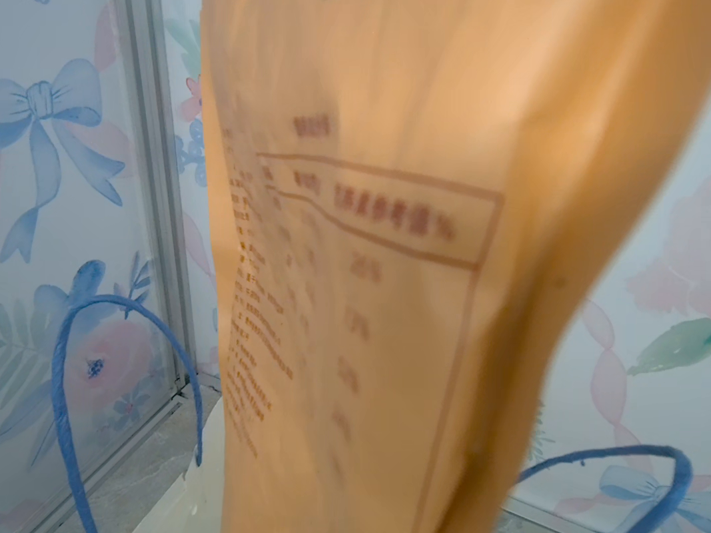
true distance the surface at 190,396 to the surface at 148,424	8 centimetres.
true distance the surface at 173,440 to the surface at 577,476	54 centimetres.
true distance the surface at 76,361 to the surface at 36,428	8 centimetres.
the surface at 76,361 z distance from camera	55 centimetres.
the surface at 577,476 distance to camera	55 centimetres.
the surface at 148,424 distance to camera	62 centimetres.
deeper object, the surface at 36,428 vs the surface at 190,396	The surface at 190,396.
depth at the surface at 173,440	60 centimetres.
